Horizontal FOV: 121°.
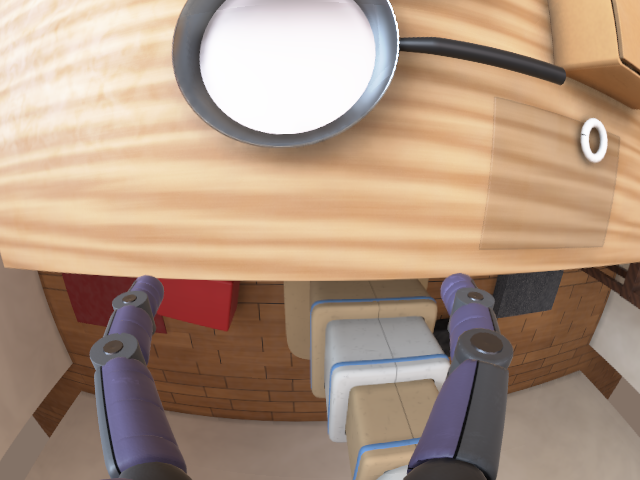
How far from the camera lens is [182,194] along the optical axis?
12.83 inches

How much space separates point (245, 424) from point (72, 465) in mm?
1086

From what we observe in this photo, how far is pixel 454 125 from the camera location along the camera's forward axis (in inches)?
12.32

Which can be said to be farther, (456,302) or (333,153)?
(333,153)

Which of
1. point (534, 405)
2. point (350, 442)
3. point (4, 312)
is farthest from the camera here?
point (534, 405)

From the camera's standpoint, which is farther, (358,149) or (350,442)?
(350,442)

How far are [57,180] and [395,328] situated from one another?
0.725 metres

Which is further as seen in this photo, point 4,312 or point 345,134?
point 4,312

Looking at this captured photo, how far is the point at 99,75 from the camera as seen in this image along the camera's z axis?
268 millimetres

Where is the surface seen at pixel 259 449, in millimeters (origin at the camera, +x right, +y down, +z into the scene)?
(-318, 1100, 1305)

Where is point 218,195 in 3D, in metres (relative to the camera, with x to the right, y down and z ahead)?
(-0.115, -0.051, 0.329)

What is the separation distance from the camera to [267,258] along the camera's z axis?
356mm

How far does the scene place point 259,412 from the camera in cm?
147.5

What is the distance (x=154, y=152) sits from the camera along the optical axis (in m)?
0.307

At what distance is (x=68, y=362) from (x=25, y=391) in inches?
16.45

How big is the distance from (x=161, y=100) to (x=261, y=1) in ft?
0.519

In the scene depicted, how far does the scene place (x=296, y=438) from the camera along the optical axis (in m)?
1.392

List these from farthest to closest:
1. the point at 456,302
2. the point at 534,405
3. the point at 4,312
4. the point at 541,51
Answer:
the point at 534,405 > the point at 4,312 > the point at 541,51 > the point at 456,302

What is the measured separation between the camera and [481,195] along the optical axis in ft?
1.122

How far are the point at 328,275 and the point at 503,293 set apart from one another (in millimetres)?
1196

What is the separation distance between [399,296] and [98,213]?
68.2cm

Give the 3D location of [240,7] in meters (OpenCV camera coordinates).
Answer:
(-0.087, -0.254, 0.255)

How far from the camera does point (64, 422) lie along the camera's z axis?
115.3 centimetres
